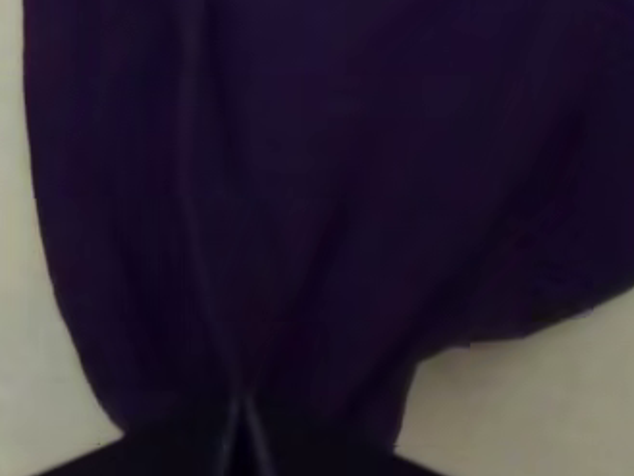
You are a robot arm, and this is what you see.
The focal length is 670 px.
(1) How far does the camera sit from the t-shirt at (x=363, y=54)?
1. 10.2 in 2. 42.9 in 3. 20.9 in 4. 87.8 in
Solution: 1.
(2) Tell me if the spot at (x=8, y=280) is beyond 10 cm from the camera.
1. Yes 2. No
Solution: 1.
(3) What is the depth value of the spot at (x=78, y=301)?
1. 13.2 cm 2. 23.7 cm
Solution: 2.
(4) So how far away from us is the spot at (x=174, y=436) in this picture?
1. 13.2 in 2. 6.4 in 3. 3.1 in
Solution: 3.
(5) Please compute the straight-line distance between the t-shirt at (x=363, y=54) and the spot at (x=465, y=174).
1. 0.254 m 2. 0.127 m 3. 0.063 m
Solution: 3.
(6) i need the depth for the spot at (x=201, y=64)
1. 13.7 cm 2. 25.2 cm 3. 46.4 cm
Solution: 2.
